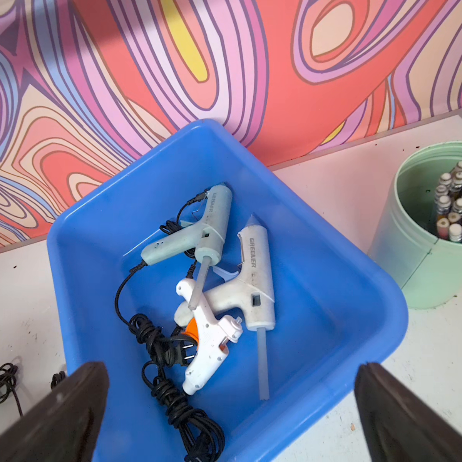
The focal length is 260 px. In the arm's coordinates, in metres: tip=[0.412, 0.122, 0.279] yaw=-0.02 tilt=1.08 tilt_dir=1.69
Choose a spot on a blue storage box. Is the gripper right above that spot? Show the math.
Blue storage box: at (318, 280)
Spot straight below the gripper: (283, 401)
Offset right in the picture ≈ 0.050 m
Offset up in the picture ≈ 0.130 m
Picture right, in the arm's axes = (cos(yaw), sin(yaw)) = (cos(-0.02), sin(-0.02)) = (1.000, -0.020)
Picture up, in the arm's axes = (-sin(yaw), cos(yaw)) = (0.020, 1.000)
Move = offset right * picture right + offset up * picture up = 0.050 * (1.000, -0.020) + 0.130 * (0.020, 1.000) = (0.053, 0.129) m
Goal = tip + move = (0.412, 0.122) + (0.053, 0.129) = (0.465, 0.251) m
Length of the move = sqrt(0.053^2 + 0.129^2) = 0.139 m
Lined up (within 0.02 m)? 0.139 >= 0.02, so no
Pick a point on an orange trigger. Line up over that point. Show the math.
Orange trigger: at (191, 330)
Spot straight below the gripper: (283, 401)
Offset right in the picture ≈ -0.125 m
Offset up in the picture ≈ 0.083 m
Picture right, in the arm's axes = (cos(yaw), sin(yaw)) = (cos(-0.02), sin(-0.02)) = (1.000, -0.020)
Picture up, in the arm's axes = (-sin(yaw), cos(yaw)) = (0.020, 1.000)
Move = offset right * picture right + offset up * picture up = -0.125 * (1.000, -0.020) + 0.083 * (0.020, 1.000) = (-0.123, 0.086) m
Goal = tip + move = (0.412, 0.122) + (-0.123, 0.086) = (0.289, 0.208) m
Length of the move = sqrt((-0.123)^2 + 0.086^2) = 0.150 m
Lined up before moving (within 0.02 m)? 0.150 >= 0.02, so no
